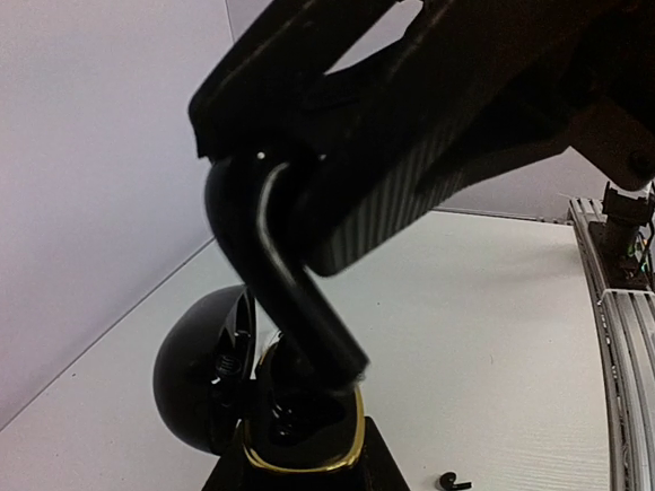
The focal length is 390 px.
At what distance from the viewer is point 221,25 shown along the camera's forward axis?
0.74 m

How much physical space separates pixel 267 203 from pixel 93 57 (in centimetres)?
62.8

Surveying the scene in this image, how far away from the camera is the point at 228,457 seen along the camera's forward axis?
0.224 feet

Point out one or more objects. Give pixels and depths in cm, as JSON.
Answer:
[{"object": "black earbud", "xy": [285, 278], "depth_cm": 4.5}, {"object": "open charging case", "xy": [296, 441], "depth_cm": 7.2}]

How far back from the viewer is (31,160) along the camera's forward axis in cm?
41.5

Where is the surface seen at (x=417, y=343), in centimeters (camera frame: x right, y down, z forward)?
(11.5, 12.5, 47.2)

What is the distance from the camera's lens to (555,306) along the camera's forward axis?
485 millimetres

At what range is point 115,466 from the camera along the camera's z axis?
337 mm

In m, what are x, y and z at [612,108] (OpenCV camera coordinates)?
(0.061, -0.028, 0.063)

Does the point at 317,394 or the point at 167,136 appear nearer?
the point at 317,394

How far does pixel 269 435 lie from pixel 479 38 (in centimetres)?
7.8

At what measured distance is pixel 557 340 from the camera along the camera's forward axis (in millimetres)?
431

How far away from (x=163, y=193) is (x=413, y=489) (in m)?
0.63

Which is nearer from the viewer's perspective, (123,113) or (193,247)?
(123,113)

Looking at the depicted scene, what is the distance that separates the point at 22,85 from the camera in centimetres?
37.4

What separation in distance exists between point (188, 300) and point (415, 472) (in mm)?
446

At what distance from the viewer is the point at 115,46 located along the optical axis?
1.660 ft

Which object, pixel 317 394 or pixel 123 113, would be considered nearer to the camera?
pixel 317 394
